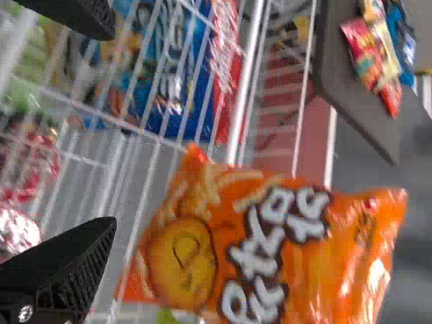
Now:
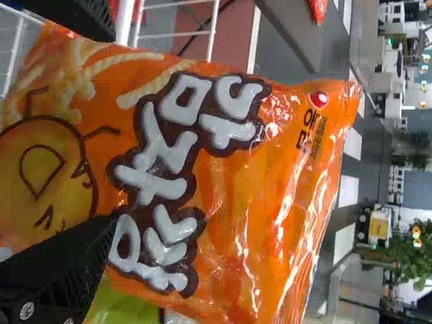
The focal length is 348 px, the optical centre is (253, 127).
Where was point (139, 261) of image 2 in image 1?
[245, 317]
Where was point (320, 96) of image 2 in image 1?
[371, 202]
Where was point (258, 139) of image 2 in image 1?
[325, 234]
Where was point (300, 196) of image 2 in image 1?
[359, 277]
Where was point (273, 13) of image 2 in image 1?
[347, 113]
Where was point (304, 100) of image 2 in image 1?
[358, 206]
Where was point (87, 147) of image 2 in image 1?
[214, 236]
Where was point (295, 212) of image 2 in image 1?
[354, 288]
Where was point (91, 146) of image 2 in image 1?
[216, 236]
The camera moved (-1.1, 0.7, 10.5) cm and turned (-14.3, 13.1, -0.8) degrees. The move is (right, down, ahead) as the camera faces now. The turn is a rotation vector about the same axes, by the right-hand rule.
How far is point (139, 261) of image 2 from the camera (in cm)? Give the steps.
In image 1: (245, 317)
Lens distortion: small
With the camera's turn undone = (245, 317) rotated by (14.3, -13.1, 0.8) degrees = (166, 219)
Shift in y = 219 − 261 = -42 px
Pixels from centre = 219 − 127 = 92 px
Depth = (focal length × move down − pixels from centre × move ahead) ÷ shift = (348 × 0.7 − 92 × 10.5) ÷ (-42) = (243.6 − 966) ÷ (-42) = -722.4 ÷ (-42) = 17.2 cm
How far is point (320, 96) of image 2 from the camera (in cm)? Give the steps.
In image 1: (371, 202)
Lens distortion: small
With the camera's turn undone = (371, 202) rotated by (14.3, -13.1, 0.8) degrees = (285, 113)
Shift in x = 285 − 320 = -35 px
Pixels from centre = 285 − 253 = 32 px
Depth = (focal length × move right − pixels from centre × move ahead) ÷ shift = (348 × (-1.1) − 32 × 10.5) ÷ (-35) = (-382.8 − 336) ÷ (-35) = -718.8 ÷ (-35) = 20.5 cm
